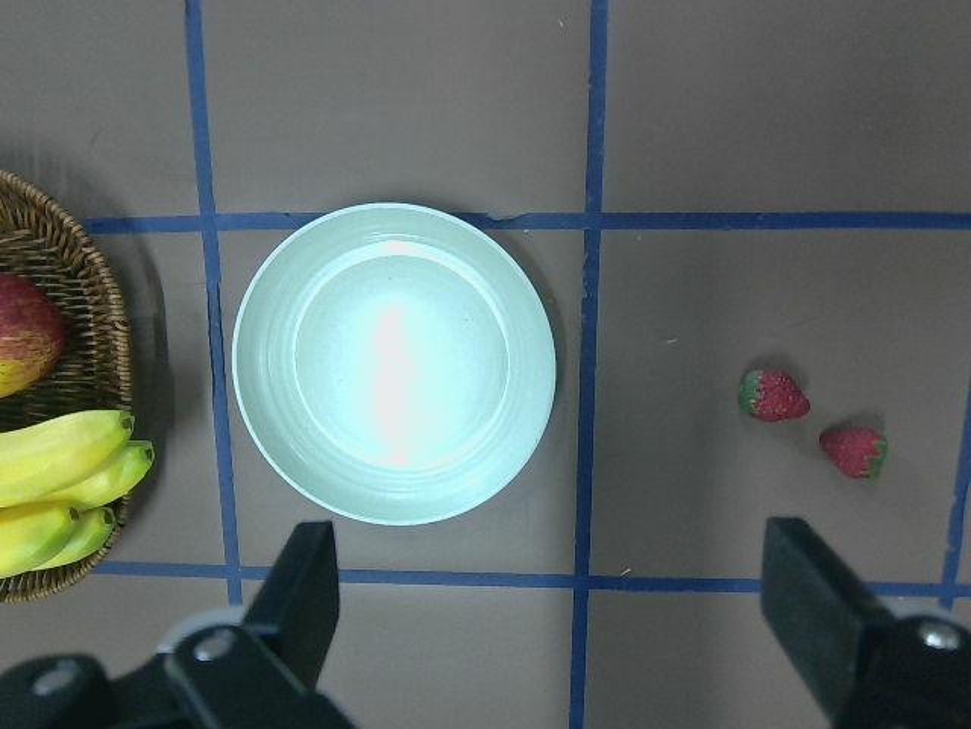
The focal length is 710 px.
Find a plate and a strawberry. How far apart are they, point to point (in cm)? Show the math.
Plate: at (396, 360), depth ≈ 44.3 cm
Strawberry: at (769, 395), depth ≈ 41.2 cm
Gap across the image ≈ 22.2 cm
Depth gap = 44.3 - 41.2 = 3.1 cm
Straight-line distance = sqrt(gap across the image^2 + depth gap^2) = sqrt(22.2^2 + 3.1^2) = 22.4 cm
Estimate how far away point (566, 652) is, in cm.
48.1
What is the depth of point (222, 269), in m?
0.444
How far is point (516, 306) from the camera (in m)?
0.426
